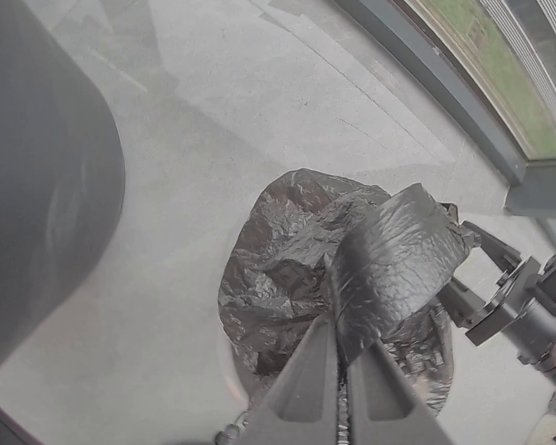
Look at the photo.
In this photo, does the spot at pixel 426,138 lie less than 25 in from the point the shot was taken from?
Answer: yes
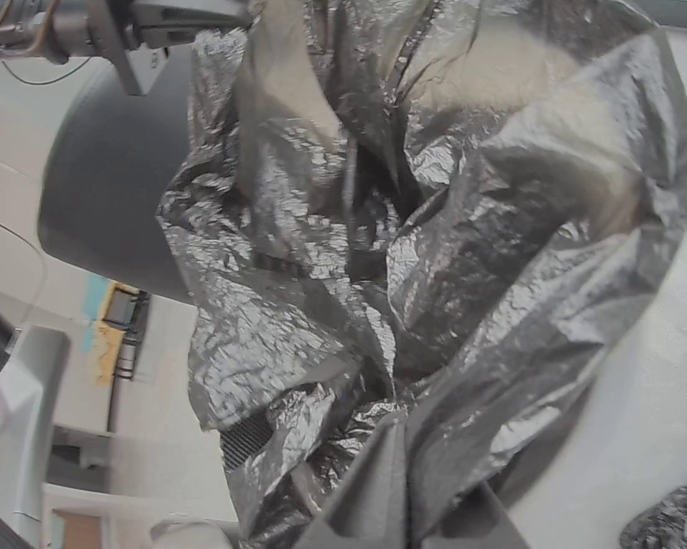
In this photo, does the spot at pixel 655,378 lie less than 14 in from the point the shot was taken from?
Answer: yes
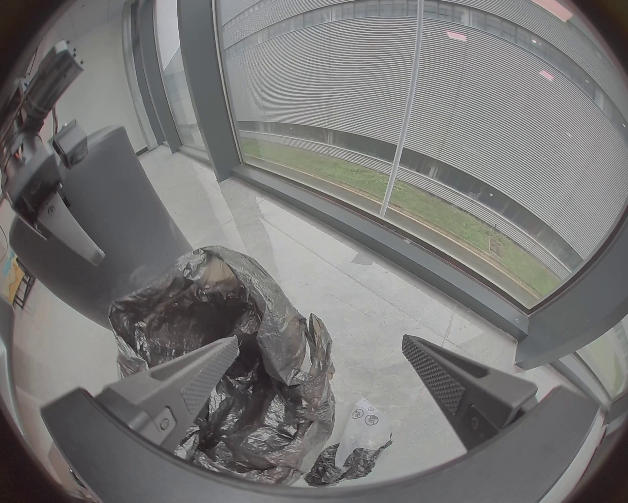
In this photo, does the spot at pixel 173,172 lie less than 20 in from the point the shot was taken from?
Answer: no
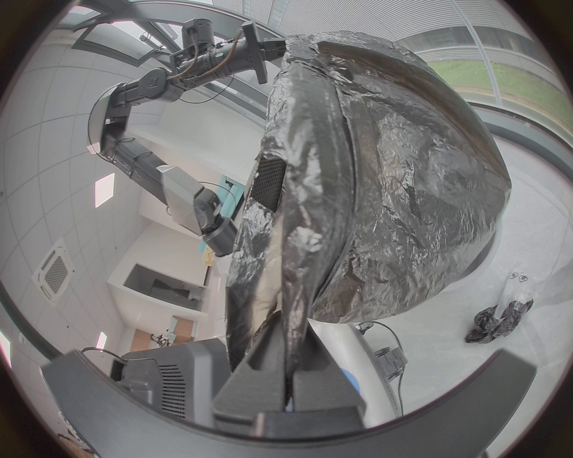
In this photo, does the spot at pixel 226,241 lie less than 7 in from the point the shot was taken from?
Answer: no
